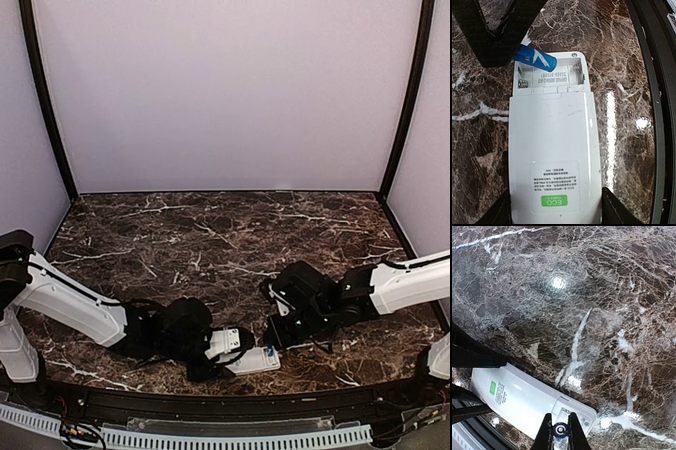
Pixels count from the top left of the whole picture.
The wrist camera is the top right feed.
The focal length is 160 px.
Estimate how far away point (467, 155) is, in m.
0.109
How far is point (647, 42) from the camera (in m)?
0.135
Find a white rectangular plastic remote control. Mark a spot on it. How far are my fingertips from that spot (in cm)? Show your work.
Where the fingertips would meet: pixel (556, 197), depth ≈ 9.2 cm
White rectangular plastic remote control: pixel (552, 140), depth ≈ 9.2 cm
Forward = object depth − fingertip depth = 9.2 − 9.2 = 0.0 cm
Right of the fingertips ≈ -0.3 cm
Down from the fingertips ≈ -3.8 cm
Total distance = √(forward² + right² + down²) = √(0.0² + (-0.3)² + (-3.8)²) = 3.8 cm
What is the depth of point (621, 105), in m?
0.114
